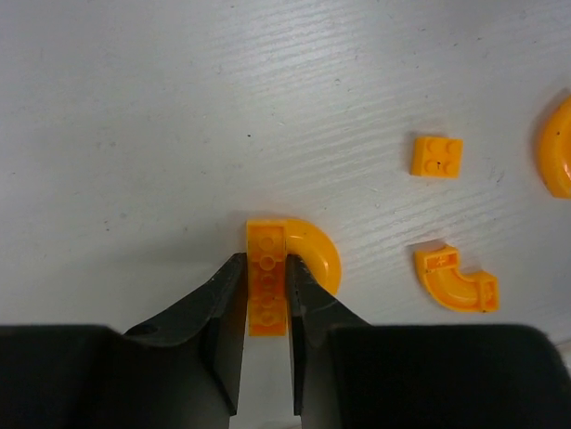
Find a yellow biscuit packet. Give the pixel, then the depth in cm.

not visible

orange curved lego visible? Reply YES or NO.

YES

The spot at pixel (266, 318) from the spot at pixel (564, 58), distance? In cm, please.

16.4

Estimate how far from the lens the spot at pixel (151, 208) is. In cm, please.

14.7

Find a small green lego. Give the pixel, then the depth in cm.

no small green lego in view

